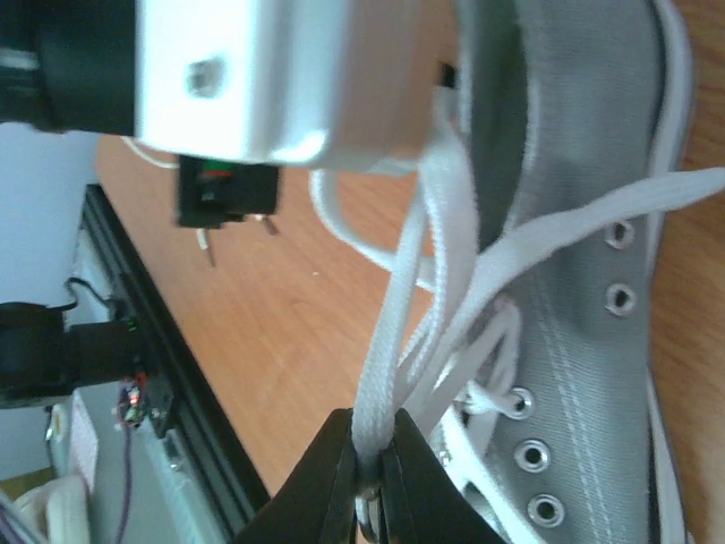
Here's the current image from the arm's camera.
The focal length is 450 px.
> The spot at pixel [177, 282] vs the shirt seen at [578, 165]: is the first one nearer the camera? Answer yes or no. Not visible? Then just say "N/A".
N/A
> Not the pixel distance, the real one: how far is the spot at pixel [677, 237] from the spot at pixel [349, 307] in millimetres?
156
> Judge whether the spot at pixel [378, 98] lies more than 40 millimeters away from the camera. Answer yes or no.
Yes
